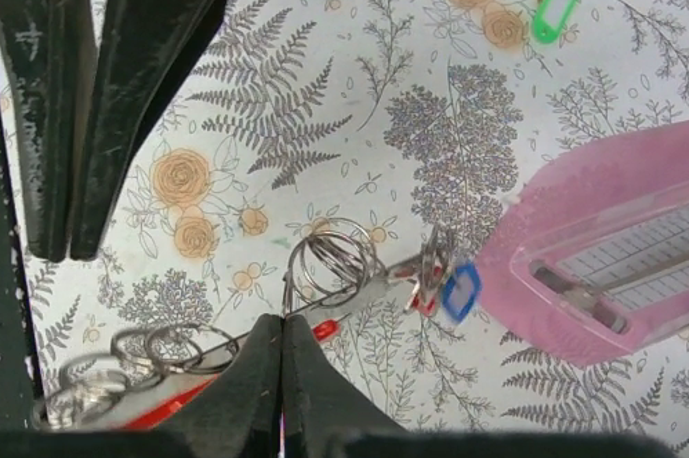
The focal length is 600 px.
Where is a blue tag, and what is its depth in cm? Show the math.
Pixel: (461, 289)
Edges: (448, 312), (475, 270)
Size in the image = √((475 - 448)² + (312 - 270)²) = 50 px
Physical size ≈ 3.1 cm
Depth = focal length · physical size / size in the image = 600 · 3.1 / 50 = 37.2 cm
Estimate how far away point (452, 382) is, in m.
0.367
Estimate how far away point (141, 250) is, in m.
0.390
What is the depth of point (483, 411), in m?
0.363
